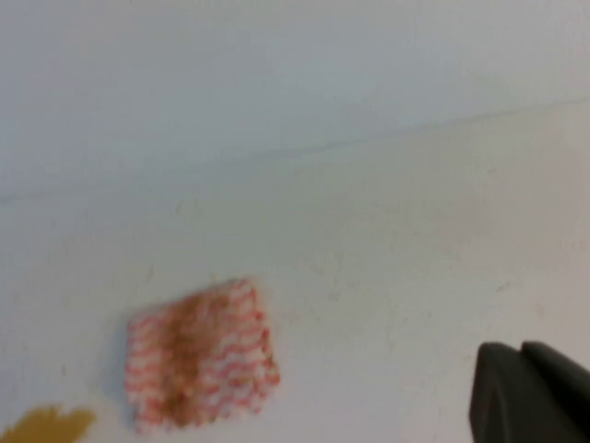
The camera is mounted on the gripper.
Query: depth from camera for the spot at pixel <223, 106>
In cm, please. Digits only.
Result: 49.1
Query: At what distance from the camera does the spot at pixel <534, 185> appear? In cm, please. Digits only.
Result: 43.6
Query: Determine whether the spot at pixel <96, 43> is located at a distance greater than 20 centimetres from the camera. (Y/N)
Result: Y
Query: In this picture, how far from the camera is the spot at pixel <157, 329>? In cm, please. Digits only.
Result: 45.1
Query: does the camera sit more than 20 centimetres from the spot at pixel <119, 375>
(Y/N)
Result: Y
